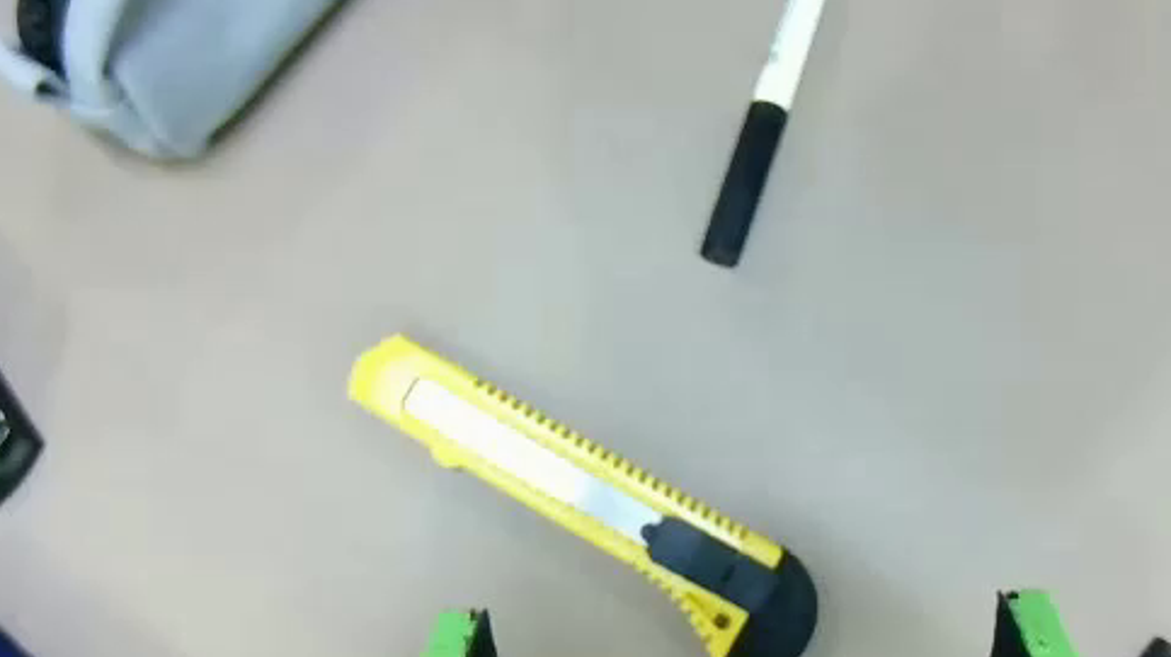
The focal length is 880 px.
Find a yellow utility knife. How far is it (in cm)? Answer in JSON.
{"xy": [743, 592], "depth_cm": 23.5}
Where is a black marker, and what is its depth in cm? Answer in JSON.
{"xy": [806, 3], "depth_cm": 26.2}
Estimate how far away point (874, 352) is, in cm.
25.8
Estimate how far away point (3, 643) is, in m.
0.215
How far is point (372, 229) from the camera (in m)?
0.245
